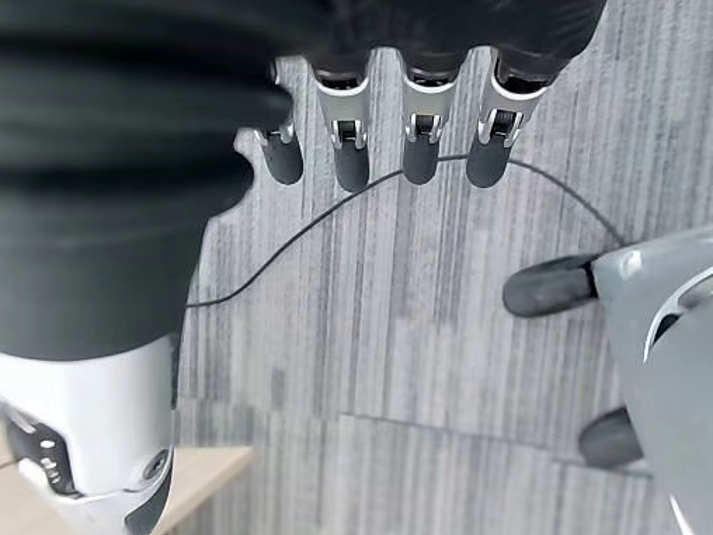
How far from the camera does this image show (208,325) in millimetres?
706

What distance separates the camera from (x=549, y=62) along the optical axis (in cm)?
10.1

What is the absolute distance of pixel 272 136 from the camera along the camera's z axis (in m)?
0.149

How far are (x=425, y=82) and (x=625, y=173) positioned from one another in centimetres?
52.7

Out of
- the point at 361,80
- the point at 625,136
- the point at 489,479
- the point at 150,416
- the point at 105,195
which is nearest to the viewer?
the point at 105,195

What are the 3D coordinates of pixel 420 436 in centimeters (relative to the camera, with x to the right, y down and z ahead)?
(9.2, 24.5, 64.4)

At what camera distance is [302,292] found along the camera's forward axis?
2.181ft

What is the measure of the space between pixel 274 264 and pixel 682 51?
1.896 feet

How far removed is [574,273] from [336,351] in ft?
1.105

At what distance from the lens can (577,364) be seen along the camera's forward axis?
0.592 metres

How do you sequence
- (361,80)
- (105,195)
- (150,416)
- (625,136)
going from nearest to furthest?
(105,195)
(150,416)
(361,80)
(625,136)

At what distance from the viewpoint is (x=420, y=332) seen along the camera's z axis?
24.84 inches

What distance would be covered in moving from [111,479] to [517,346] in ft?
1.943

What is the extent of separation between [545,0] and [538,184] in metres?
0.549

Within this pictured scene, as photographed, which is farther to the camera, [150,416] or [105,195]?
[150,416]

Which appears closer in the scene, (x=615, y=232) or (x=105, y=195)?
(x=105, y=195)

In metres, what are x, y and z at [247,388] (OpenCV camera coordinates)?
(-0.176, 0.195, 0.699)

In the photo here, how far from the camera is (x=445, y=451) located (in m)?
0.638

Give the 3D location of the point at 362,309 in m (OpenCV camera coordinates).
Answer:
(0.009, 0.062, 0.646)

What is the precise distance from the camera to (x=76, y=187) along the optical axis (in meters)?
0.050

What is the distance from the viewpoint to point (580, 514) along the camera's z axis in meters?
0.608

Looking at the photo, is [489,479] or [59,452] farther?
[489,479]

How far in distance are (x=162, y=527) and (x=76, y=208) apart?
0.559 metres
